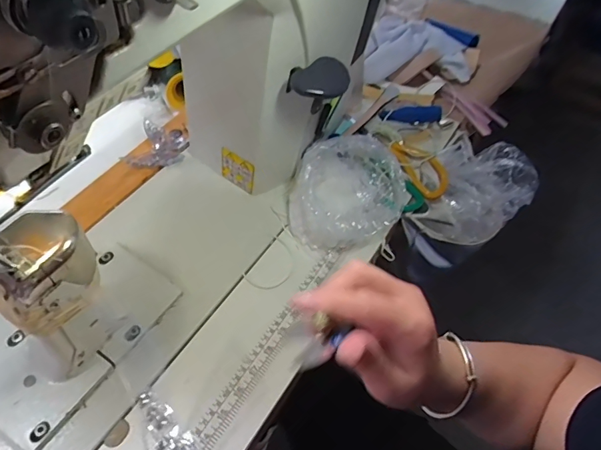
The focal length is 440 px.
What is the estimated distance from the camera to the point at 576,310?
1.363 meters

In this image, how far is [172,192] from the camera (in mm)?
546

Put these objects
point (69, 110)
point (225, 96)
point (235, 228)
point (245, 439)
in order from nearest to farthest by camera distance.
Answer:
point (69, 110), point (245, 439), point (225, 96), point (235, 228)

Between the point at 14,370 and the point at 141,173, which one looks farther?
the point at 141,173

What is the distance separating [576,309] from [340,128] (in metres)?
1.135

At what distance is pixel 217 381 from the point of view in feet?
1.450

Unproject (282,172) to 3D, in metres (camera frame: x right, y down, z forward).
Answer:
(-0.023, -0.069, 0.568)

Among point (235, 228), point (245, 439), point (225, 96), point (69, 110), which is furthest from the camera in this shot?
point (235, 228)

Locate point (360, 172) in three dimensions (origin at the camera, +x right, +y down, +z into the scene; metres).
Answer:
(0.079, -0.069, 0.569)

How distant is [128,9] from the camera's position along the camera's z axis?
0.216 m

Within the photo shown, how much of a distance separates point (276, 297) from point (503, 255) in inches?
37.26

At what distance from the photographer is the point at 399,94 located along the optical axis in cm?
71.8

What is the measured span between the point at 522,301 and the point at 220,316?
3.820 ft

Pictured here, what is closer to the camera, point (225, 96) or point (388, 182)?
point (225, 96)

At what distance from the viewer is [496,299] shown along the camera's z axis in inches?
53.23

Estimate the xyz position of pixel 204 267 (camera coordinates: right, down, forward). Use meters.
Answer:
(-0.114, 0.050, 0.516)

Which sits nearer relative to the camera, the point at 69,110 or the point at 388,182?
the point at 69,110

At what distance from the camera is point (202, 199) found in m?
0.555

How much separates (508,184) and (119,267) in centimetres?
50.4

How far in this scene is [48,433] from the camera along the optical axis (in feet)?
1.300

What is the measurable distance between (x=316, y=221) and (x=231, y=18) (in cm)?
22.5

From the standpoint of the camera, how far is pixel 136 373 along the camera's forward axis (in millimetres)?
440

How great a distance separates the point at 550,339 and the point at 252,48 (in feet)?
4.912
